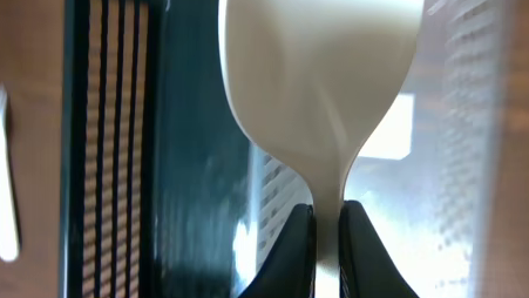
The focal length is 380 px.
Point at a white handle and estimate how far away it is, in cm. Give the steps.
Position in the image: (6, 224)
Edge pixels: (5, 148), (6, 261)
Span in the image = √((6 − 5)² + (261 − 148)²) = 113 px
True span ≈ 10.7 cm
Distance from the camera = focal length × true span ÷ span in the image = 380 × 10.7 ÷ 113 = 36.0 cm
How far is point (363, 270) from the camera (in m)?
0.06
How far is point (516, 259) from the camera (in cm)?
27.7
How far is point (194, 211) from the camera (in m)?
0.31
